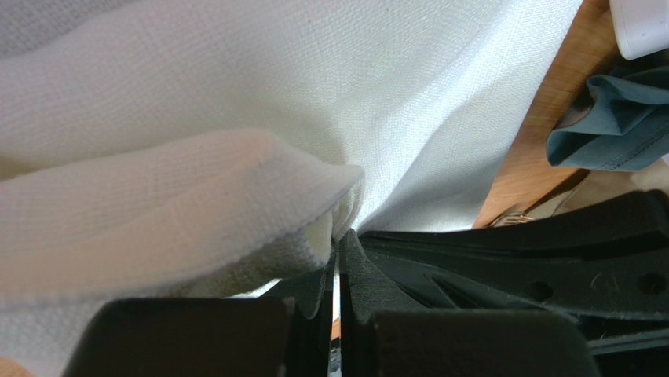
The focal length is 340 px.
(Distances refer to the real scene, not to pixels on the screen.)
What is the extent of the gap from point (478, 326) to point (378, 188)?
0.112 meters

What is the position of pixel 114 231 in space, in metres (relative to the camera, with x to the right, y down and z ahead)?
(-0.053, 0.009, 0.078)

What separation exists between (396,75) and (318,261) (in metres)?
0.063

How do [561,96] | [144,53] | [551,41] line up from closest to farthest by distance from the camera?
[144,53], [551,41], [561,96]

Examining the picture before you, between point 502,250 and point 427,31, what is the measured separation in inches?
3.77

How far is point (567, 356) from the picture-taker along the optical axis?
3.0 cm

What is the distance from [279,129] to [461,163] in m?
0.105

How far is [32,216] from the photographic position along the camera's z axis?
0.244 ft

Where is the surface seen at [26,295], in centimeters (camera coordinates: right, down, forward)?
(-6.6, 2.2, 7.0)

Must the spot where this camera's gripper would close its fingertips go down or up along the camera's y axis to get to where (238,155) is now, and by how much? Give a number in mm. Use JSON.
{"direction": "up", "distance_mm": 28}

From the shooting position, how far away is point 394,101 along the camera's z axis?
115 millimetres

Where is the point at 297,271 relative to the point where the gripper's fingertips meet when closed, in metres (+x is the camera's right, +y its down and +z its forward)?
(-0.012, 0.007, -0.043)

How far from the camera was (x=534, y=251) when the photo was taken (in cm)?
13.9

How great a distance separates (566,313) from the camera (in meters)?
0.122

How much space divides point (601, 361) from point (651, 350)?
1.7 cm

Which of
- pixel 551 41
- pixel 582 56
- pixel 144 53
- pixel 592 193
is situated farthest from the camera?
pixel 592 193

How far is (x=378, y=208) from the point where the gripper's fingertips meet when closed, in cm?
2.3

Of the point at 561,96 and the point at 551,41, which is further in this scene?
the point at 561,96

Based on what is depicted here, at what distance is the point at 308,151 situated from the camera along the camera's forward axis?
111 millimetres

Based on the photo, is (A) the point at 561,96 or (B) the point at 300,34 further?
(A) the point at 561,96

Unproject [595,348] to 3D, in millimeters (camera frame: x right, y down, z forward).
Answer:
(94, 58, 124)

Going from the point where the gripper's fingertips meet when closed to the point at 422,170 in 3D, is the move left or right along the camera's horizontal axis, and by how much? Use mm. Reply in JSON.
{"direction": "right", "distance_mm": 39}

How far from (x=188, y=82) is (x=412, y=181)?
0.109 meters

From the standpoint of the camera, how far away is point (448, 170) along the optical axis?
0.168m

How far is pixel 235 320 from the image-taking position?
0.032m

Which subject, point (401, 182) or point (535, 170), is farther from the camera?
point (535, 170)

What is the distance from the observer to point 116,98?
0.238ft
